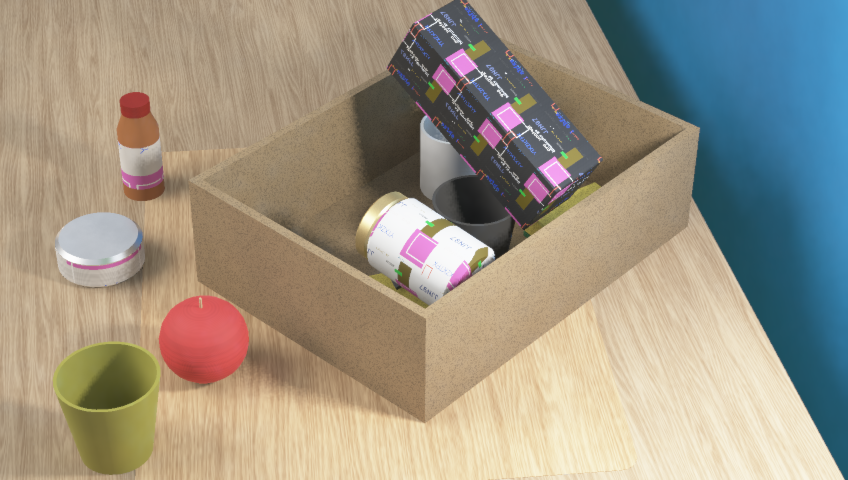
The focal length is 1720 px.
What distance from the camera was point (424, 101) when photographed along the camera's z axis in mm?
1641

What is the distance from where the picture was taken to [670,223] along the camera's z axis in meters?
1.73

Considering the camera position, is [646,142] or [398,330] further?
[646,142]

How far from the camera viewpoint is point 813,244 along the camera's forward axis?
1.71m

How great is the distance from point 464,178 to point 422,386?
0.867ft

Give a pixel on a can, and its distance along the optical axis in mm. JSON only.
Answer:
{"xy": [100, 250], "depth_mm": 1664}

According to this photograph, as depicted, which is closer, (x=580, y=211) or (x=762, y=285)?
(x=580, y=211)

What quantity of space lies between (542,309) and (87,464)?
43.7cm

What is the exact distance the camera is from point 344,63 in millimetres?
2014

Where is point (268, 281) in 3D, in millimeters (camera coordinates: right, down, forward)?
(-144, 38, 1594)

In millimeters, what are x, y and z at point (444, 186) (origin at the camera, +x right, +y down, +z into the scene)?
(20, -52, 1671)

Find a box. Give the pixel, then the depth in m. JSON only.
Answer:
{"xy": [493, 112], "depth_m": 1.581}

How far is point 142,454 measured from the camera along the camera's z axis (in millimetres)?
1469

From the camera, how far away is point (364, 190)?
1.80 meters

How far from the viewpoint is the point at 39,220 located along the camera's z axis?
1762 mm

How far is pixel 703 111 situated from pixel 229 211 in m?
0.67

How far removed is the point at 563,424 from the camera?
1.52 metres

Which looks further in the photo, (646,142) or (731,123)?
(731,123)

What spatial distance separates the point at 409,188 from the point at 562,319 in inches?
10.17
